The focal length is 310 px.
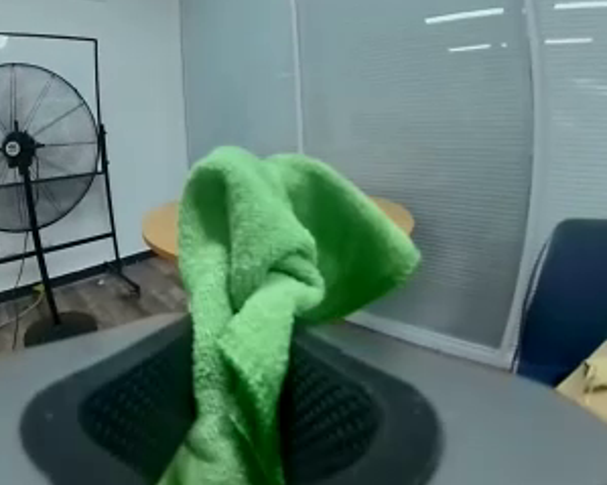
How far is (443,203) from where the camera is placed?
51.68 inches

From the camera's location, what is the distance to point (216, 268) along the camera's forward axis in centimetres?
10.0

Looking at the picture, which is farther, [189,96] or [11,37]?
[189,96]

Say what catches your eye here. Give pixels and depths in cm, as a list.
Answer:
- cloth (250, 341): 8.8 cm

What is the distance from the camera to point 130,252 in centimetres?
211.3

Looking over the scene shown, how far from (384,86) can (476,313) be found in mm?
1103

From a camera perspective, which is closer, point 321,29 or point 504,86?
point 504,86

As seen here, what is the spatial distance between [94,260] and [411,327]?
6.962 feet

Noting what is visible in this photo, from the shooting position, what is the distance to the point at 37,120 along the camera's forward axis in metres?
0.967

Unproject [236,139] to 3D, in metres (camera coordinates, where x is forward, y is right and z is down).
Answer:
(1.841, -0.419, -0.653)

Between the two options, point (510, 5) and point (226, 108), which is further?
point (226, 108)

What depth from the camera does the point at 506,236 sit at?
1214mm

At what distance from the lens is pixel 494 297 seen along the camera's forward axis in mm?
1315

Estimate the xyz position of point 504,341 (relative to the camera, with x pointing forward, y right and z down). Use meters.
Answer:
(1.342, 0.909, 0.479)

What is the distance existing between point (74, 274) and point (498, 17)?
2.870 m

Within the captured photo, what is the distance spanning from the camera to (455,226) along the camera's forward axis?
1316 mm

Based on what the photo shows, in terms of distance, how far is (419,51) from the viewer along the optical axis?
113.9 cm

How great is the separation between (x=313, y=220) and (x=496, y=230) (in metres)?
1.362
